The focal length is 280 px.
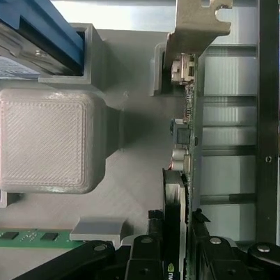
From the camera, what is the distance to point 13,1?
0.092 metres

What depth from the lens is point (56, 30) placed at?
0.130m

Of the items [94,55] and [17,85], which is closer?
[94,55]

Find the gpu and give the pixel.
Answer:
(186, 138)

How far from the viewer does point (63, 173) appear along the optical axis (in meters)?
0.076

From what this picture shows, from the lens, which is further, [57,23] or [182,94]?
[182,94]

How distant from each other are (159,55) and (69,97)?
0.362ft

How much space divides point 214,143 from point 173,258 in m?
0.112

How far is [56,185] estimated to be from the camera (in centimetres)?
7.7

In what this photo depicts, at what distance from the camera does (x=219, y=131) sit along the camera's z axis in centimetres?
21.8

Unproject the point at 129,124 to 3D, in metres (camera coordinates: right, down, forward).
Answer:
(-0.008, -0.012, 0.218)

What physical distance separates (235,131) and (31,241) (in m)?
0.175

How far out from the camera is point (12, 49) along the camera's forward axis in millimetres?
122

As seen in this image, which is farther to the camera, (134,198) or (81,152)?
(134,198)

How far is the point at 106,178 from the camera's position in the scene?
221 millimetres

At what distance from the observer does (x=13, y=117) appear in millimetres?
77

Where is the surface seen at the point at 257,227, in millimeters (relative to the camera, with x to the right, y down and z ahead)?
(92, 68, 208)
